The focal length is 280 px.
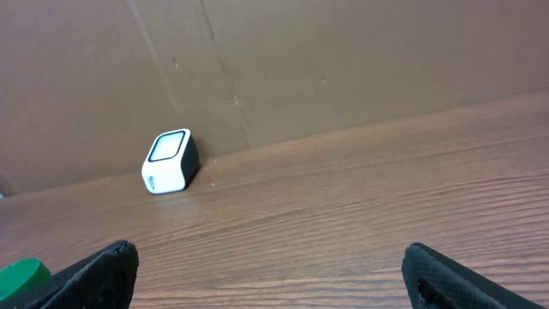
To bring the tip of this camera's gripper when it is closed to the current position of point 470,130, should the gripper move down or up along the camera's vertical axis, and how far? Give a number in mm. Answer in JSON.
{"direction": "up", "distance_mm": 73}

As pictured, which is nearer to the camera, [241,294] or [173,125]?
[241,294]

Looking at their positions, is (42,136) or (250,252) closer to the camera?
(250,252)

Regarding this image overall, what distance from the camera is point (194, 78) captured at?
601 millimetres

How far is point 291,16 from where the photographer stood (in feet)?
1.722

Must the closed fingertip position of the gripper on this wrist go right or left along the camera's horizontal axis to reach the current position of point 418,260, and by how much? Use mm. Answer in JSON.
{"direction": "right", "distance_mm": 46}

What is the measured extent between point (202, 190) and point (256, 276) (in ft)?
0.834

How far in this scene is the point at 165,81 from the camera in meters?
0.613

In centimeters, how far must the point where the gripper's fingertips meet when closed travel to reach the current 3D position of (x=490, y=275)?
26.2

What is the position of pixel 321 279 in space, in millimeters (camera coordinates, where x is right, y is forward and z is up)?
(52, 293, -133)

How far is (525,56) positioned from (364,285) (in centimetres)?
53.9

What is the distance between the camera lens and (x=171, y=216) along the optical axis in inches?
18.95

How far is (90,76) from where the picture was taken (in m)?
0.633

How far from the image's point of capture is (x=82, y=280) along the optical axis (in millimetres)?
69

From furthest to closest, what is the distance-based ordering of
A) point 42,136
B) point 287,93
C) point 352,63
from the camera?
point 42,136, point 287,93, point 352,63

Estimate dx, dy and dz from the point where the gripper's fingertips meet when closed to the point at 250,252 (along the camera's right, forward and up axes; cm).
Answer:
(-2.7, 26.0, -9.2)

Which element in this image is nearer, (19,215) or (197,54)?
(197,54)

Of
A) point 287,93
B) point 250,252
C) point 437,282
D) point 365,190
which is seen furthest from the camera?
point 287,93

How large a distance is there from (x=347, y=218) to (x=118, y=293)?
316 millimetres

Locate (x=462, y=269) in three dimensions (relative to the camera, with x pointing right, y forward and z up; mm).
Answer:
(49, 71, -30)

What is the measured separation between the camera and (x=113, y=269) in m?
0.081

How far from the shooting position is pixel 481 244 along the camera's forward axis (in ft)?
0.912

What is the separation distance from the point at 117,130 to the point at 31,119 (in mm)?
241

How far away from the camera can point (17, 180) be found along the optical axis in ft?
2.706

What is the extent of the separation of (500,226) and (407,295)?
0.135 metres

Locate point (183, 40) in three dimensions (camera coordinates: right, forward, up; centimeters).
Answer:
(-18.2, 56.7, 23.0)

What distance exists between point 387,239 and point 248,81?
1.360ft
